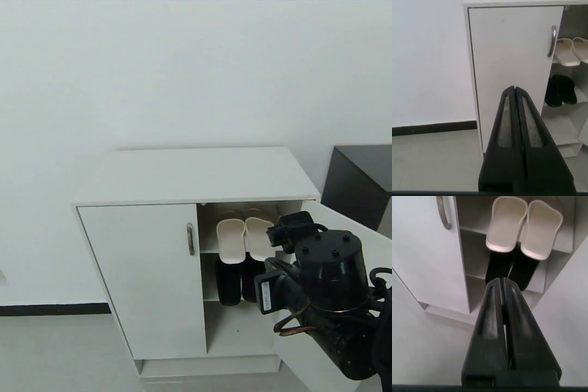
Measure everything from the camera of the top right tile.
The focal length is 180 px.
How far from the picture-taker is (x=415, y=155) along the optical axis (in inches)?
41.10

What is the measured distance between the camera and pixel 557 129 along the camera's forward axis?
96.5 cm

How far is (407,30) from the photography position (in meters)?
0.766

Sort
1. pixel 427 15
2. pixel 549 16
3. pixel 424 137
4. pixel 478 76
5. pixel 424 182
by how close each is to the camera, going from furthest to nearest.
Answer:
pixel 424 137, pixel 424 182, pixel 427 15, pixel 478 76, pixel 549 16

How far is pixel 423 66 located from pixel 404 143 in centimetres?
52.5

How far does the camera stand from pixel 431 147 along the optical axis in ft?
3.524

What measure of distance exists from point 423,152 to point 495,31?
855mm

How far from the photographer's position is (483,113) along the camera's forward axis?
2.217ft

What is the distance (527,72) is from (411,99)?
676 mm

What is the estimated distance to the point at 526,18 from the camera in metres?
0.476

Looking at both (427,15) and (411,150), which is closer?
(427,15)

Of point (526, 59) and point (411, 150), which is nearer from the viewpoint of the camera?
point (526, 59)

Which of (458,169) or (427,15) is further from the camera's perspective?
(458,169)

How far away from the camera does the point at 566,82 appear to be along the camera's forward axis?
2.859ft

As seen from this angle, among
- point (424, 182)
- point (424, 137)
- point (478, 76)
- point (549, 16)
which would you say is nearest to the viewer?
point (549, 16)

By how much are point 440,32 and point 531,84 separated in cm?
45.2

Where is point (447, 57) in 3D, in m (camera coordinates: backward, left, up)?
(-0.848, 0.195, 0.189)

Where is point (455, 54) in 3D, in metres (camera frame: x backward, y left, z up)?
(-0.841, 0.159, 0.201)

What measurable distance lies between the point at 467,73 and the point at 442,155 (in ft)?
1.643

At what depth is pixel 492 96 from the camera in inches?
24.80

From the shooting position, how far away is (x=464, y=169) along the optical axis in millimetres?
972

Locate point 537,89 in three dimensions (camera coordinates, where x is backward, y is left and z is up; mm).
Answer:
(-641, -172, 31)

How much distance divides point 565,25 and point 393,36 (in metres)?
0.754
